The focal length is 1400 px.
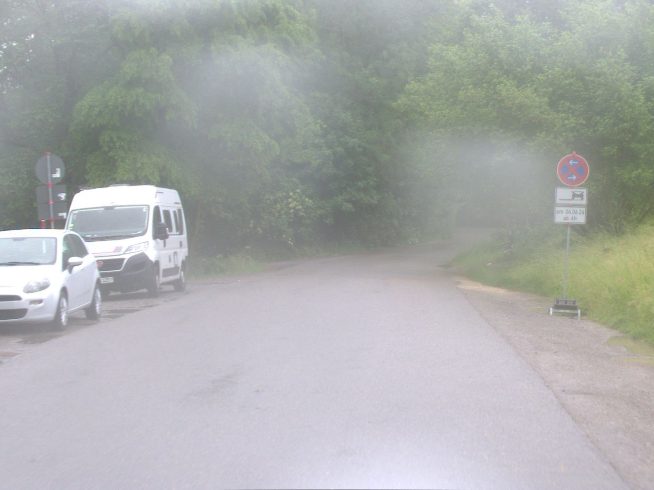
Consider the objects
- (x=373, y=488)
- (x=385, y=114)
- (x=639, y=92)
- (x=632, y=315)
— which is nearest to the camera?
(x=373, y=488)

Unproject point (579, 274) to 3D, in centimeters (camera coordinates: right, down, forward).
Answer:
(508, 59, 2813)

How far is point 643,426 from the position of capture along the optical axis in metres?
10.9

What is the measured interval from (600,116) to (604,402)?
1121 inches

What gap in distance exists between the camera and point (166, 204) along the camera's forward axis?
29956 millimetres

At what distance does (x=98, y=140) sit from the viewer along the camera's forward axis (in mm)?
47722

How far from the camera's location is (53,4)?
165 feet

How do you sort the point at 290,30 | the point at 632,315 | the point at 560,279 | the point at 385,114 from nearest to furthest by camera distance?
the point at 632,315 < the point at 560,279 < the point at 290,30 < the point at 385,114

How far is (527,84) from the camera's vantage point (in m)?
38.3

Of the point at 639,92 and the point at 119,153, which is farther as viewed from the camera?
the point at 119,153

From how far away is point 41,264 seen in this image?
2007cm

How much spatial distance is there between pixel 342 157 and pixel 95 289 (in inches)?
1717

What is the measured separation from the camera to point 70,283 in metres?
20.0

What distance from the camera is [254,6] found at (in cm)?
4724

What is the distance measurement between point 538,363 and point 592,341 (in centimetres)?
423

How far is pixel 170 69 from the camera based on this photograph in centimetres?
4531

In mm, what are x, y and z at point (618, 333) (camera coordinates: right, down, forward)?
(4349, 1311, 20908)

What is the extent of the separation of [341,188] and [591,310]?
41.2 m

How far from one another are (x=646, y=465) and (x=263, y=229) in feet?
183

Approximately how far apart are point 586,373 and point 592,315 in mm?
11369

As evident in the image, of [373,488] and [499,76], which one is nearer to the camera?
[373,488]

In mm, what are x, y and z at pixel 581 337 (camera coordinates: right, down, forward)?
(3553, 1279, 19506)

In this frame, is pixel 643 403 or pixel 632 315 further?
pixel 632 315
